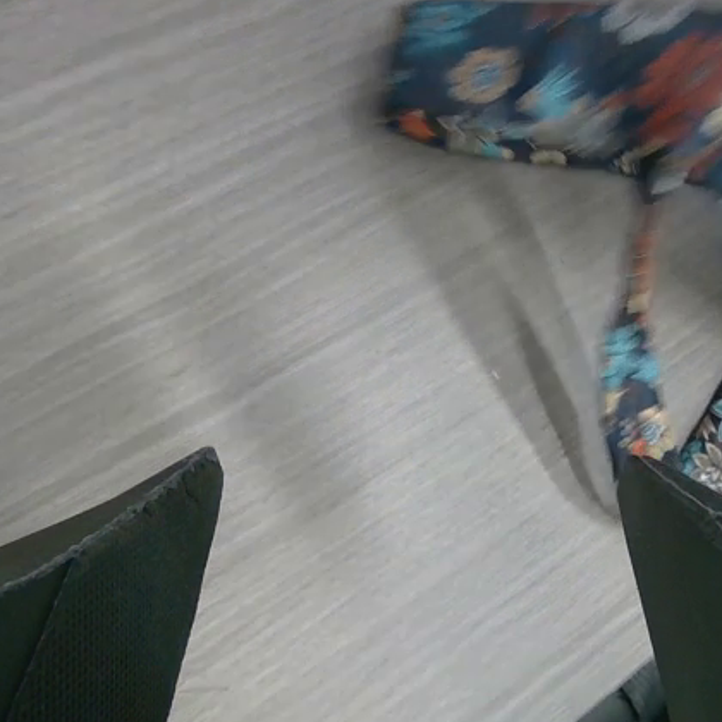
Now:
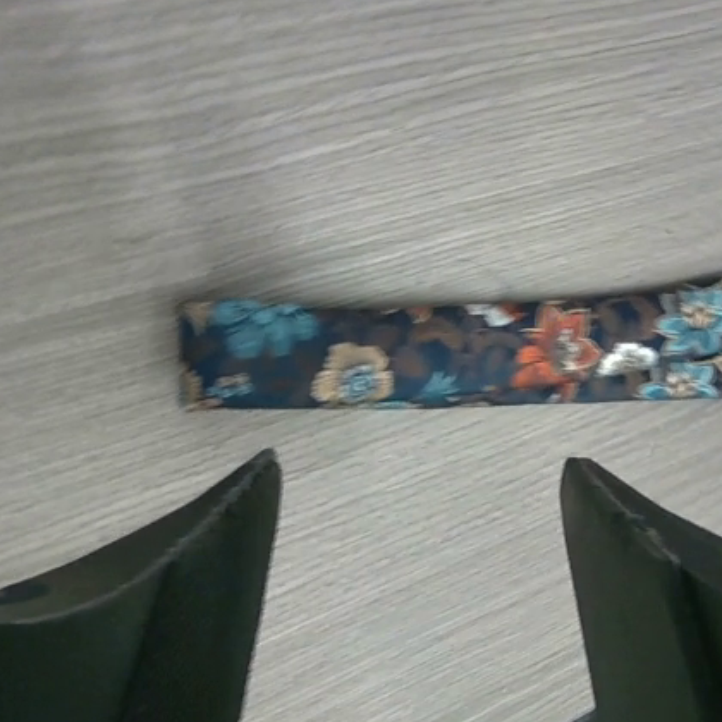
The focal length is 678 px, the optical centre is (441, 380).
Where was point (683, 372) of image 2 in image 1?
moved
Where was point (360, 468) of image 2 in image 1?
[373, 496]
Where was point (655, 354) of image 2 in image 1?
moved
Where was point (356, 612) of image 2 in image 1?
[403, 612]
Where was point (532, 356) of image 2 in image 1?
moved
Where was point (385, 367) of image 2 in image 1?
moved
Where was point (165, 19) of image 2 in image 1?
[167, 230]
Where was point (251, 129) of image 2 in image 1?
[236, 280]
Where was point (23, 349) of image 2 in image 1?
[121, 461]
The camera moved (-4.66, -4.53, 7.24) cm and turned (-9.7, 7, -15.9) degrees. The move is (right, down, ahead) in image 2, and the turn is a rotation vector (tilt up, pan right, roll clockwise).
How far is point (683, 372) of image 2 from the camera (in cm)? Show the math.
In image 1: it moved, so can't triangulate
Depth ≈ 26.9 cm
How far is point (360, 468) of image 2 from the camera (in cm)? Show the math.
In image 1: (373, 496)
Lens distortion: small
Without the rotation = (373, 496) rotated by (9.7, -7, 15.9) degrees = (276, 348)
Disparity in y = 348 − 468 = -120 px
Pixels from centre = 348 − 380 = -32 px
Depth = (focal length × move down − pixels from centre × move ahead) ÷ disparity = (678 × (-4.53) − (-32) × 7.24) ÷ (-120) = (-3071.34 − (-231.68)) ÷ (-120) = -2839.66 ÷ (-120) = 23.7 cm
